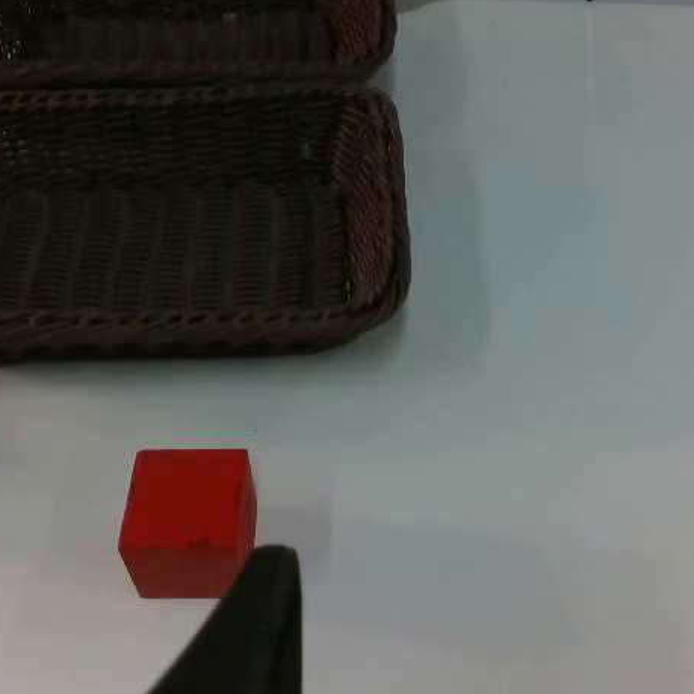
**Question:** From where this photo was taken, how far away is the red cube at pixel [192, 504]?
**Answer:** Close to 38.7 cm.

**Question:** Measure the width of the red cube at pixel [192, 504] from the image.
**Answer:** Around 5.8 cm, I'd say.

